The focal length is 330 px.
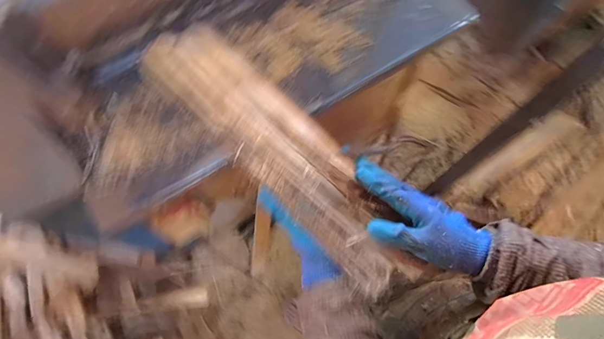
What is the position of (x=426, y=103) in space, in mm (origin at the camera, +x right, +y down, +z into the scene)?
(529, -279, 1405)

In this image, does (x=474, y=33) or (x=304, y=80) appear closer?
(x=304, y=80)

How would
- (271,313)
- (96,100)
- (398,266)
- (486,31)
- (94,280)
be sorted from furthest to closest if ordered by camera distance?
(486,31), (271,313), (94,280), (96,100), (398,266)

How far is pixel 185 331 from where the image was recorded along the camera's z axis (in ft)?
3.892

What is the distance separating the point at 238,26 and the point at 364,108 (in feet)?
1.853

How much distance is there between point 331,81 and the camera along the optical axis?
1.769 feet

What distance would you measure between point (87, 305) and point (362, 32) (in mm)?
1137

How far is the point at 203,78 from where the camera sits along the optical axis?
1.529 ft

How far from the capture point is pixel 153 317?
1.144 metres

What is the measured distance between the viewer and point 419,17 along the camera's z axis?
57.4 cm

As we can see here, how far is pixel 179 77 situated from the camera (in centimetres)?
46.4

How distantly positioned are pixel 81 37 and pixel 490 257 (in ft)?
2.086

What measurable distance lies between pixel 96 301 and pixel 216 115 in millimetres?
974

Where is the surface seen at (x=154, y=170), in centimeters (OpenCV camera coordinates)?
(-22.1, 0.1, 49.9)

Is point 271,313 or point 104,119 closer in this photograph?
point 104,119

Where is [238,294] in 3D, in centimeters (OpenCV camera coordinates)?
(-23.5, 46.5, 123.5)

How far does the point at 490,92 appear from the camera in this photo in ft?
4.922

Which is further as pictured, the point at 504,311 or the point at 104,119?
the point at 104,119

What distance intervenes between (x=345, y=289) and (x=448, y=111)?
4.079ft

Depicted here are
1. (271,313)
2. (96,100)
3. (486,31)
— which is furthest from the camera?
(486,31)

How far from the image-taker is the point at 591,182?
2.950 feet

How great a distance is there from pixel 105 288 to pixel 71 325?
0.132 meters

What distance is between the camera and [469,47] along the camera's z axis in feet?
5.075
